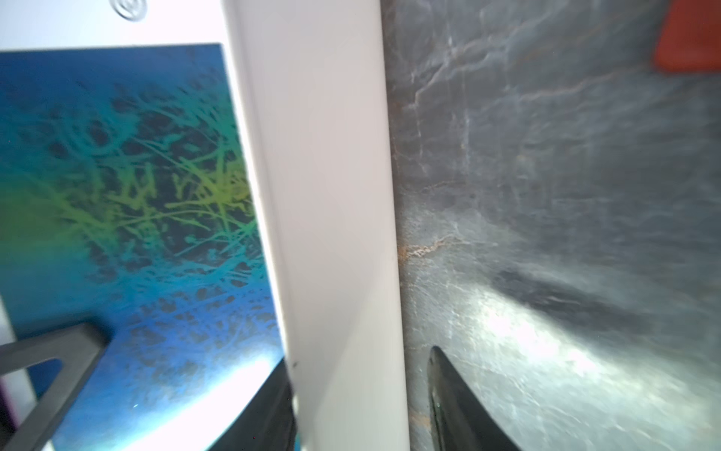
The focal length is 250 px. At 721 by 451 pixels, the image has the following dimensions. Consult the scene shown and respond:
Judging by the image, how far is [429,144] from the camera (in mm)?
112

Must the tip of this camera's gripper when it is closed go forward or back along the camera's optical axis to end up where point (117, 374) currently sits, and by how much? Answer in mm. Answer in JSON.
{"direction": "forward", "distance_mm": 45}

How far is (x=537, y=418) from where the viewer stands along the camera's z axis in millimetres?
106

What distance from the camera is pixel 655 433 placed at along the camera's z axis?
3.20 inches

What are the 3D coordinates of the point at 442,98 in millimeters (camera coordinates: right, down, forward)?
(33, -46, 103)

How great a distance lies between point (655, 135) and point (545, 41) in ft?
0.128

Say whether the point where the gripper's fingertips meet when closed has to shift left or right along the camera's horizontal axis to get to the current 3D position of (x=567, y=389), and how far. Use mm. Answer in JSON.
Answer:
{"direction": "right", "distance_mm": 77}

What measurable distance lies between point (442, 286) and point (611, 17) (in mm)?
103

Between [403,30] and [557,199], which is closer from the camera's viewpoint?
[557,199]

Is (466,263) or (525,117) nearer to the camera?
(525,117)

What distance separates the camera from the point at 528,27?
0.080m

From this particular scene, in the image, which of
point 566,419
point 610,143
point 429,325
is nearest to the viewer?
point 610,143

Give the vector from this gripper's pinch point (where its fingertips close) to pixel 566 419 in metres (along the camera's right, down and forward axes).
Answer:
(0.079, 0.022, 0.003)

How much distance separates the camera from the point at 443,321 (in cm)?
12.8

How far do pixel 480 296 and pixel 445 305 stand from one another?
19mm

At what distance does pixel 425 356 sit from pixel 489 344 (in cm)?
4.0

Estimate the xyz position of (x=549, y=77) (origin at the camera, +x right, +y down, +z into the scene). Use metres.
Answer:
(0.059, -0.042, 0.079)

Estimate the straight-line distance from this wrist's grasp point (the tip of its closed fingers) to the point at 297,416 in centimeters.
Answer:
2.7

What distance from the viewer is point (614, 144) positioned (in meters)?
0.073

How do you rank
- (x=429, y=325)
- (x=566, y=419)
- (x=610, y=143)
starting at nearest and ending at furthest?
(x=610, y=143), (x=566, y=419), (x=429, y=325)

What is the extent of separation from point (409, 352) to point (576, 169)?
0.390 feet

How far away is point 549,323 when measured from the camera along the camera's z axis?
9.5 centimetres

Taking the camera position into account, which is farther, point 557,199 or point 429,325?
point 429,325

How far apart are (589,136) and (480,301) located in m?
0.069

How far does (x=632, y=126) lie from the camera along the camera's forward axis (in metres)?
0.070

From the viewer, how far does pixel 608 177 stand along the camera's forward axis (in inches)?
2.96

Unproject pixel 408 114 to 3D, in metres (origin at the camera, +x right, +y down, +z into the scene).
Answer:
(0.021, -0.045, 0.116)
